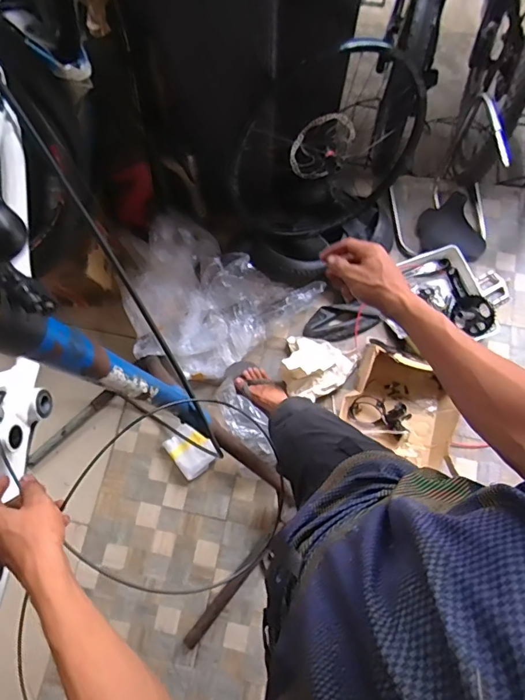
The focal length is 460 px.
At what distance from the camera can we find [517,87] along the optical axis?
122.5 centimetres

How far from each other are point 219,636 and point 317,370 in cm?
80.8

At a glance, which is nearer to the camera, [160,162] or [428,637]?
[428,637]

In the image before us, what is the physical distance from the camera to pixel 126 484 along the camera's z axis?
54.76 inches

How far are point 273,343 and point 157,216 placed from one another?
1.772 feet

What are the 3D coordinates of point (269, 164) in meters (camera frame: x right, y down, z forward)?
(0.019, -0.544, 1.337)

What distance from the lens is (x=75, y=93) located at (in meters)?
0.985

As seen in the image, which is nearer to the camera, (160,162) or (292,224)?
(160,162)

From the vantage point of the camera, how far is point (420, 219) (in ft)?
5.313

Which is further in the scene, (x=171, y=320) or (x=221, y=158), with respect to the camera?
(x=171, y=320)

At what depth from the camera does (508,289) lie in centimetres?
153.7

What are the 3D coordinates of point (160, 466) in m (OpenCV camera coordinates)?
(-0.316, 0.361, 1.413)

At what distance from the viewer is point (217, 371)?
1434 mm

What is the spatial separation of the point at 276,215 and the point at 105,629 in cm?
126.2

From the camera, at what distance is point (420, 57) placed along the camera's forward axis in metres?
1.166

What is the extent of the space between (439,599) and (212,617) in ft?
4.130

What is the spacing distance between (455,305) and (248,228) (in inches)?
28.52

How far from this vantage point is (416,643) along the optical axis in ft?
0.756

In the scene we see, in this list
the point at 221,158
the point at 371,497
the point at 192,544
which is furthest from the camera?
the point at 192,544

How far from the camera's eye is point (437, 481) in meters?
0.487

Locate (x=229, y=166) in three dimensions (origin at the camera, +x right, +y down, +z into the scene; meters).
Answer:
(-0.083, -0.468, 1.162)

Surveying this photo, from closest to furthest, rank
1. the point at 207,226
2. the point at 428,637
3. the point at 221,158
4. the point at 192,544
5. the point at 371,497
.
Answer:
the point at 428,637
the point at 371,497
the point at 221,158
the point at 192,544
the point at 207,226

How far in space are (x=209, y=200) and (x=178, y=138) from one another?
9.04 inches
